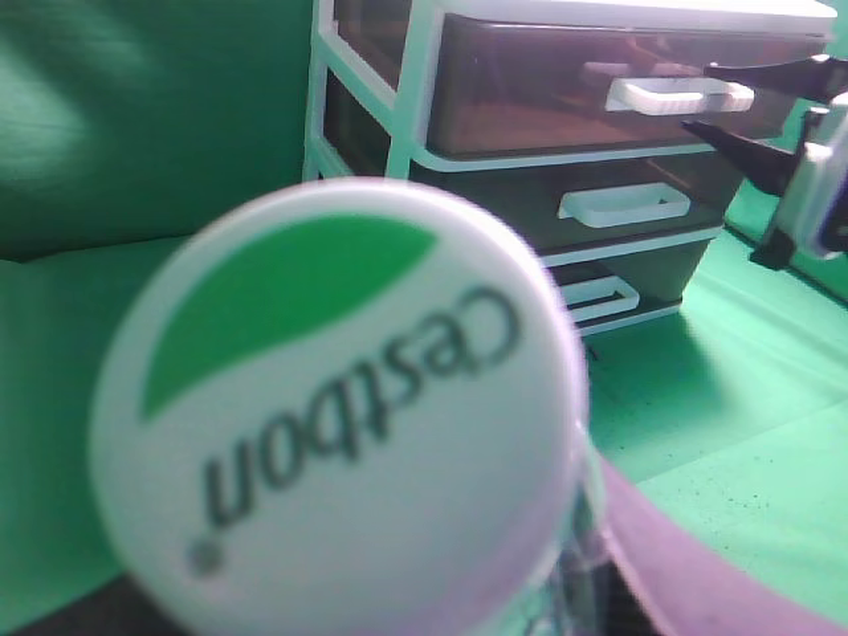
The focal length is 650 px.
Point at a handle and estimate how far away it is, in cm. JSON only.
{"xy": [679, 94], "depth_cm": 41.6}
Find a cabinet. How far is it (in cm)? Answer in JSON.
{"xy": [410, 100], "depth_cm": 39.9}
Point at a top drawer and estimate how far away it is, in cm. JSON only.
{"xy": [530, 81], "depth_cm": 39.3}
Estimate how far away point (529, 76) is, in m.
0.390
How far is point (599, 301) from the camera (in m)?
0.551
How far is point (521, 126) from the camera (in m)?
0.410
